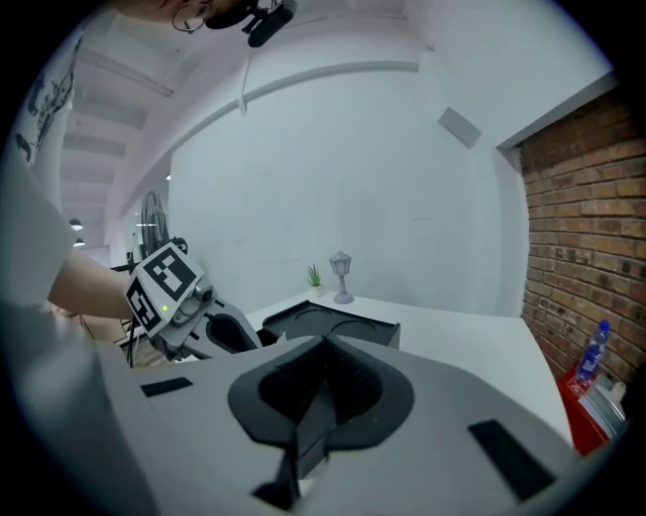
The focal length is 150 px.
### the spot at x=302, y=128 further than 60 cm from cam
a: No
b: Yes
b: Yes

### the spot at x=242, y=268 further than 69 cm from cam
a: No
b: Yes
b: Yes

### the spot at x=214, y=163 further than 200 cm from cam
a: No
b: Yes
a: No

